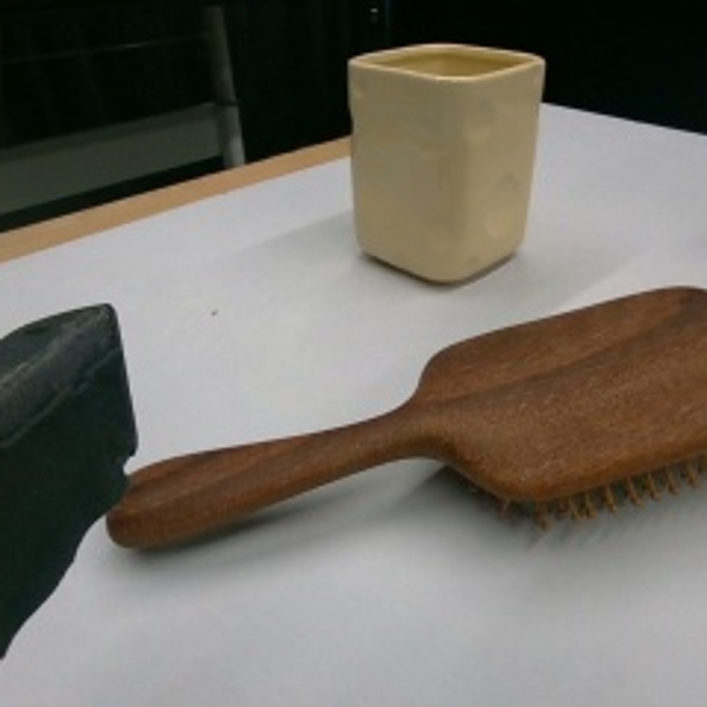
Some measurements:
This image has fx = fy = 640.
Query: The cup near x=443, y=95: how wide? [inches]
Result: 3.8 in.
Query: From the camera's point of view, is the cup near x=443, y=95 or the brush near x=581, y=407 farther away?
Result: The cup.
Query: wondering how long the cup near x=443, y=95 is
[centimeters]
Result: 13.8 cm.
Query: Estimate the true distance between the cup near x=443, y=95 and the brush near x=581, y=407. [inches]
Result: 6.6 in.
